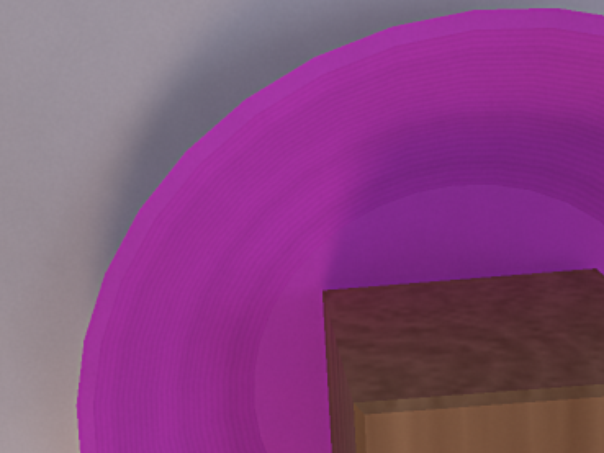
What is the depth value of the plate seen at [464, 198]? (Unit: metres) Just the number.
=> 0.183
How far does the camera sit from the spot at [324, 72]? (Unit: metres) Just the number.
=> 0.156
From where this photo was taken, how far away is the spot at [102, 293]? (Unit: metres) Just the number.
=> 0.163
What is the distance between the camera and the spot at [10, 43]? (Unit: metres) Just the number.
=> 0.173
